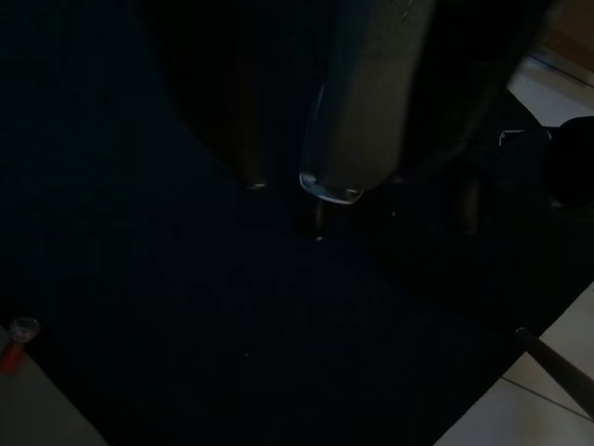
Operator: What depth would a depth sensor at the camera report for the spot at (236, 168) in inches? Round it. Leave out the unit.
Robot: 3
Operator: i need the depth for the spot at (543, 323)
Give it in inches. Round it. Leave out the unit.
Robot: 26
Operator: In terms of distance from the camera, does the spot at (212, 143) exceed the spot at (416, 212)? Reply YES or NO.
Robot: NO
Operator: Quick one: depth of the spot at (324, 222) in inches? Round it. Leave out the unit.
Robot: 25
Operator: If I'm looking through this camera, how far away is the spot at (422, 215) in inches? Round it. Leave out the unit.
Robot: 26
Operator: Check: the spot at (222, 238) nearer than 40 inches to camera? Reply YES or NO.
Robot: YES
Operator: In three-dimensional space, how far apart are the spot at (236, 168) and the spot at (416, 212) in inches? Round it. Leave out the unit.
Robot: 24
